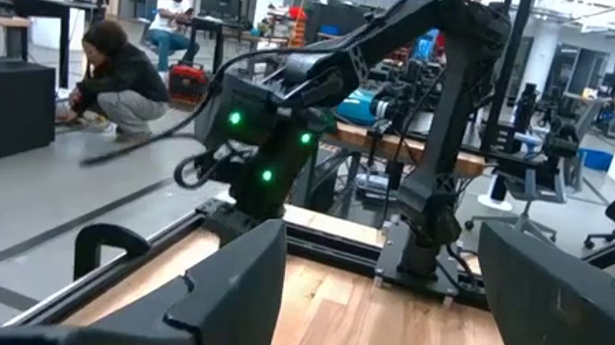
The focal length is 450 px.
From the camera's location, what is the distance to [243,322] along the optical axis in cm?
7.6

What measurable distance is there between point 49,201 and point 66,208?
0.122m

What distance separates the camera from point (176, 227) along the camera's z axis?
723mm

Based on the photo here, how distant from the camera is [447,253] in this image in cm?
67.9

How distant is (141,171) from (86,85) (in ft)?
2.968

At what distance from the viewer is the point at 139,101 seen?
139.80 inches

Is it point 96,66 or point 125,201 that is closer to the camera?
point 125,201

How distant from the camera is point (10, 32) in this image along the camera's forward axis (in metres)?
3.573

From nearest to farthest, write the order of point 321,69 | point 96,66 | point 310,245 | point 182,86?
1. point 321,69
2. point 310,245
3. point 96,66
4. point 182,86

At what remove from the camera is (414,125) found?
1.804 meters

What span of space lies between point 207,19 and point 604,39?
4.309m

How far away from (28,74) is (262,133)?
3.194 metres

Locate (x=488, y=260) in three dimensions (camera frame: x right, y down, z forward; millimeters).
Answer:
(41, 20, 98)

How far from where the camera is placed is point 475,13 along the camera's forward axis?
50.9cm

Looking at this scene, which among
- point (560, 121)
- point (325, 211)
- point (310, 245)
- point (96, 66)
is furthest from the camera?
point (96, 66)

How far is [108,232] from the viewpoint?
623 mm

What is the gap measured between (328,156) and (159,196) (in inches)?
49.14

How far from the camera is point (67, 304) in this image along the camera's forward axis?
520mm

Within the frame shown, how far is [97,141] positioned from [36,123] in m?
0.482

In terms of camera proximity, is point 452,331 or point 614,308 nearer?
point 614,308

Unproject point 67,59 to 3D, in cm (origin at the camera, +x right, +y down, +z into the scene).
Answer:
(-205.0, -97.5, 399.4)

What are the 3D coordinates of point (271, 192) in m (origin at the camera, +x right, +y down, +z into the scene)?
(-0.039, 0.023, 0.514)

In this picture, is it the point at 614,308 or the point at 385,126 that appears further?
the point at 385,126
